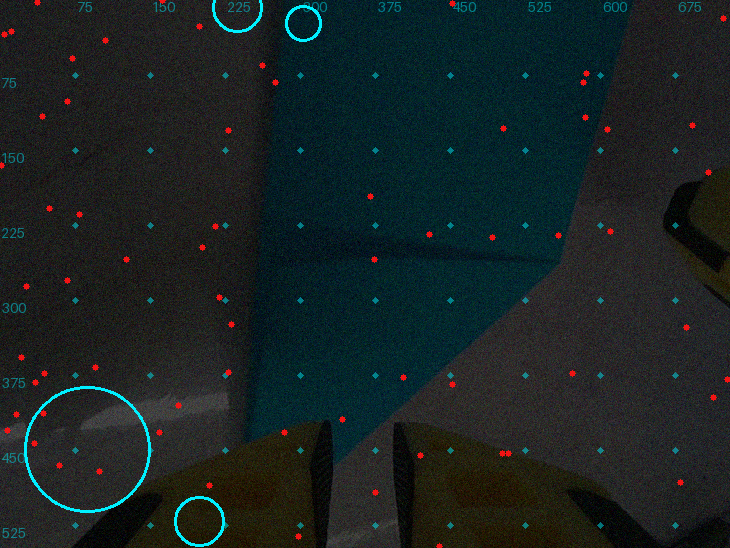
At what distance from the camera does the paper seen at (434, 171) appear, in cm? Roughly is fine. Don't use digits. Fifteen centimetres
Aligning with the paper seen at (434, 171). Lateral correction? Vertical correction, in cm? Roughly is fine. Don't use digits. Two centimetres right, four centimetres up
